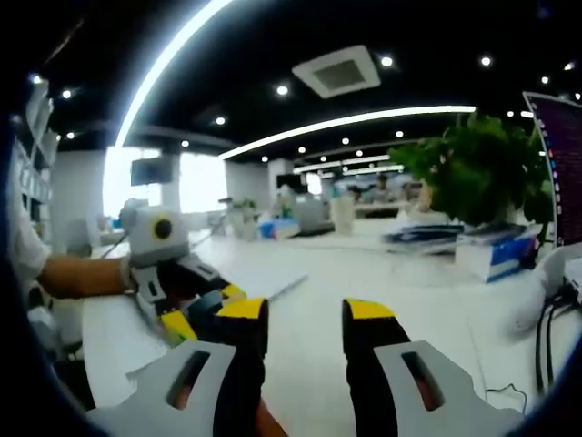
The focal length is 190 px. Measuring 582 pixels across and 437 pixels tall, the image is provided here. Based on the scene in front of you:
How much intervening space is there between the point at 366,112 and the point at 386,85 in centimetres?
86.6

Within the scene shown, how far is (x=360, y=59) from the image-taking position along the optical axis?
1697 millimetres

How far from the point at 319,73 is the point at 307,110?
5.030 feet

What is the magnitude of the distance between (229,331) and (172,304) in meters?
0.110

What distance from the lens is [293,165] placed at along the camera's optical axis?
569.6 cm

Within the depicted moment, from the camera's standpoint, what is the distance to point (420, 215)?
2.049 ft

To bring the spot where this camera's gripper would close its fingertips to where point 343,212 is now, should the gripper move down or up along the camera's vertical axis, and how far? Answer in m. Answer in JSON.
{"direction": "up", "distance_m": 0.053}

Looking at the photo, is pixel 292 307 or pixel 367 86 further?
pixel 367 86

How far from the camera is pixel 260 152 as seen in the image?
5.781 meters

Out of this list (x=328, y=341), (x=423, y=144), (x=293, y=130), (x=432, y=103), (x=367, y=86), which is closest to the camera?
(x=328, y=341)

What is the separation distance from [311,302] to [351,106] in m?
3.957

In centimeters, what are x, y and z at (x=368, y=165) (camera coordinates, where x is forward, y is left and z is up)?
(506.6, -186.3, 130.1)

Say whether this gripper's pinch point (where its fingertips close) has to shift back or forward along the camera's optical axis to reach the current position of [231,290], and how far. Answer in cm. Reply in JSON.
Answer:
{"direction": "forward", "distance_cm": 4.5}

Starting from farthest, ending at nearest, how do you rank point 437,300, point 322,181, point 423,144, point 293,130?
point 322,181, point 293,130, point 423,144, point 437,300

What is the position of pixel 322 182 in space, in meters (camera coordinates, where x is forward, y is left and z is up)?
(5.005, -0.535, 0.768)

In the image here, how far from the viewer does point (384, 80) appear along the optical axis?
242.0 centimetres

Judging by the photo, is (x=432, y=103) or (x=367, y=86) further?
(x=432, y=103)

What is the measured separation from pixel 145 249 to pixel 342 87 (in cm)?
296.0

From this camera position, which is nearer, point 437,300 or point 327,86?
point 437,300

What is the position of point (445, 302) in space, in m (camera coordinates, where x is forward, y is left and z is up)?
(0.151, -0.157, -0.100)

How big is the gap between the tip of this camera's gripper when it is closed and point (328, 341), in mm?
59

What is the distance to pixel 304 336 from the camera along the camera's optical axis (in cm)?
15.0

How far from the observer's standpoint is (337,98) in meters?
3.101

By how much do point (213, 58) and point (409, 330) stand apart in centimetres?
294.8

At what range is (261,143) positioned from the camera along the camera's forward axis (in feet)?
15.228

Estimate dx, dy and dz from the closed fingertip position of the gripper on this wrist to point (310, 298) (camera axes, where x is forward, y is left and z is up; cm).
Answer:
(10.1, 0.0, -5.4)

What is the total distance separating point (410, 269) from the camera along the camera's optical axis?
0.878 ft
